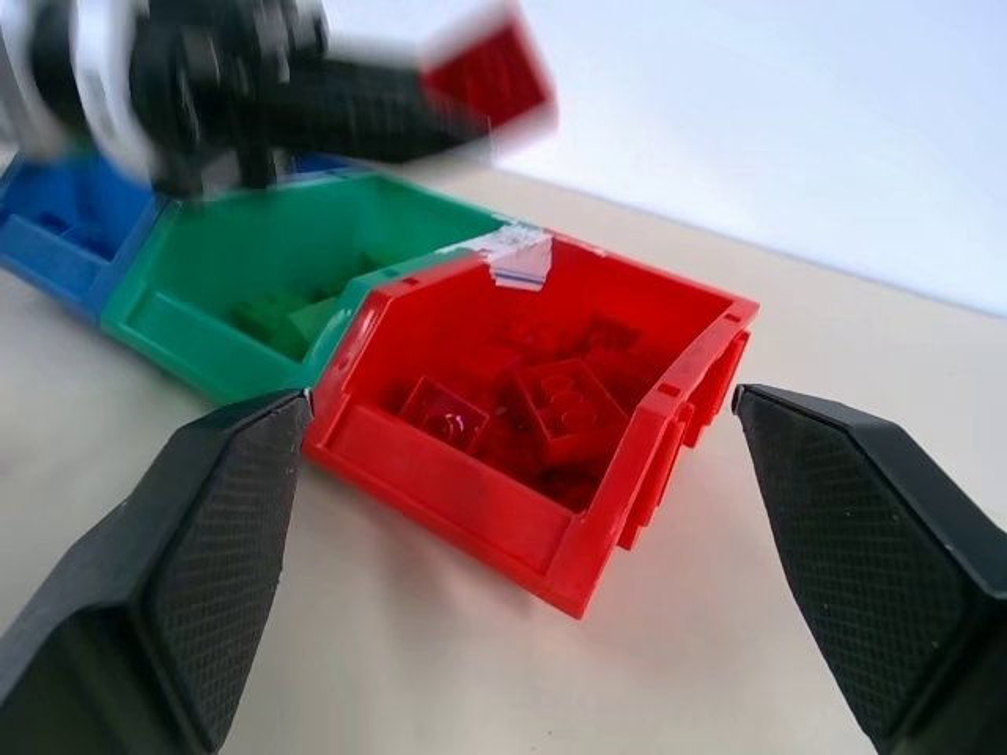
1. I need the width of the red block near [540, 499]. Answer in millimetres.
123 mm
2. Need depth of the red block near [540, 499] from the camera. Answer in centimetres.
19.8 cm
